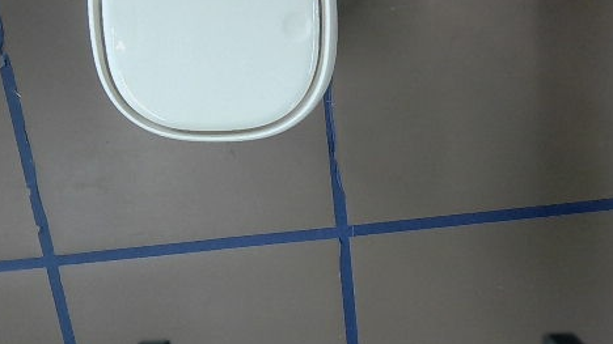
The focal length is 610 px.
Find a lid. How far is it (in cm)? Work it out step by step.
Pixel: (214, 13)
Edges: (89, 17), (335, 17)
Size in pixels = 335 - 89 = 246 px
Actual size ≈ 13.0 cm
Depth = focal length × actual size / size in pixels = 610 × 13.0 / 246 = 32.2 cm
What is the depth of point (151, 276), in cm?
50.9
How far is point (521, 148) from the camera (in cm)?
48.0
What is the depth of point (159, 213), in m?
0.493
